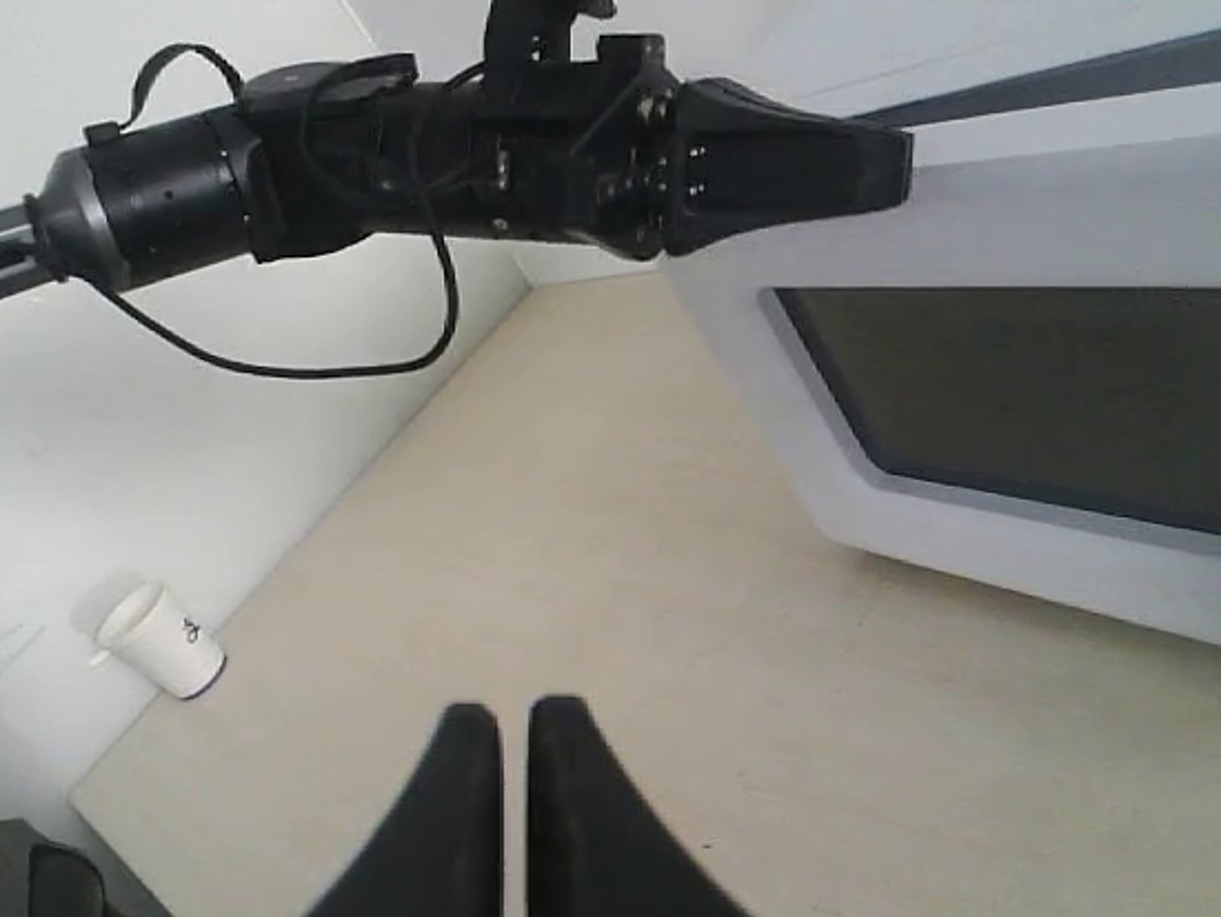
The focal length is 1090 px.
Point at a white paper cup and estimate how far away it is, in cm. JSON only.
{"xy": [152, 633], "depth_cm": 93.8}
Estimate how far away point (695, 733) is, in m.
0.601
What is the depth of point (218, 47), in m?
1.017
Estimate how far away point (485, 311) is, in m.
1.239
